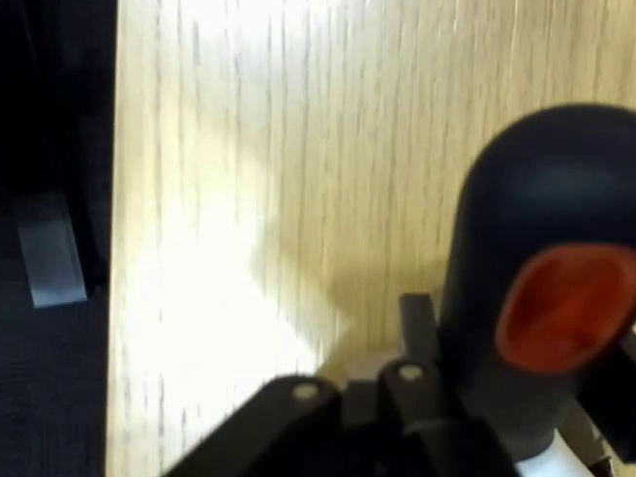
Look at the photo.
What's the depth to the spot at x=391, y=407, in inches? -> Around 4.6 in.
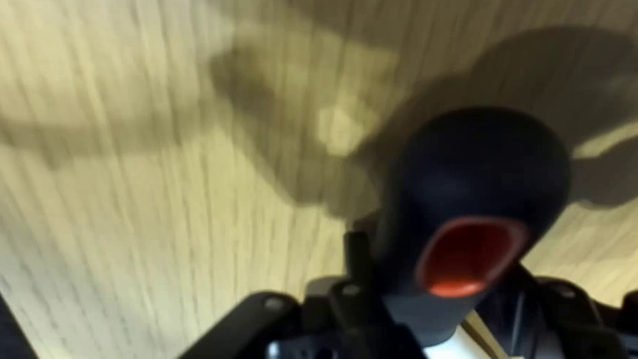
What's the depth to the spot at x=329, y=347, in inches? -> Around 4.6 in.
